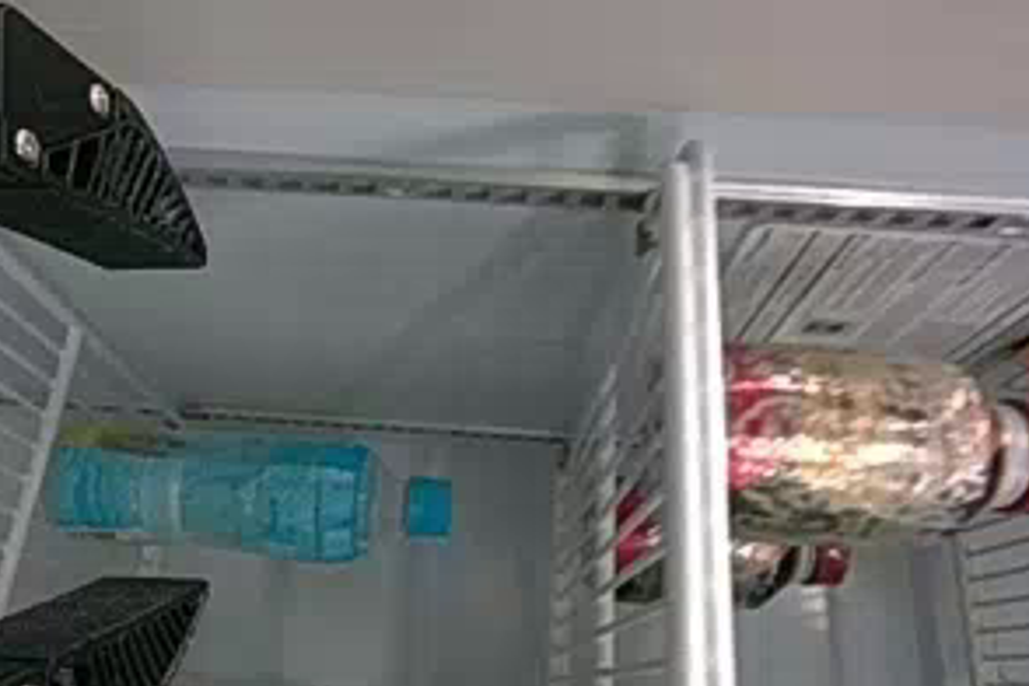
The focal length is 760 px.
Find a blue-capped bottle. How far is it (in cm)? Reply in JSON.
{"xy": [260, 495], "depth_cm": 37.2}
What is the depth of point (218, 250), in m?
0.333
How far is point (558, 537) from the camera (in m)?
0.520
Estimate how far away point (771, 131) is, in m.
0.243
